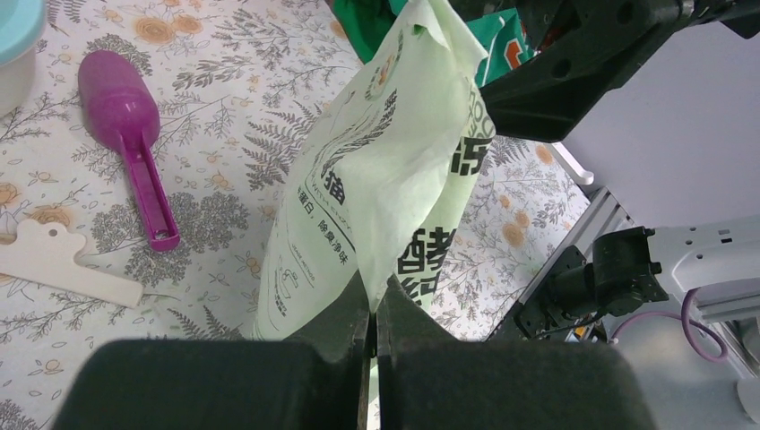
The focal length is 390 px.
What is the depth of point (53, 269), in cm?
29.3
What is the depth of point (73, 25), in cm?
39.5
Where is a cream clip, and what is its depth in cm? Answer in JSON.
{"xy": [63, 264], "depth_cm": 29.5}
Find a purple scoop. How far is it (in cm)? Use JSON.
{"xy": [125, 124], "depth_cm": 34.1}
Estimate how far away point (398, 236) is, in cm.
10.5
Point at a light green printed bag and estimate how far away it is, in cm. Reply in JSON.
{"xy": [377, 178], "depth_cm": 11.9}
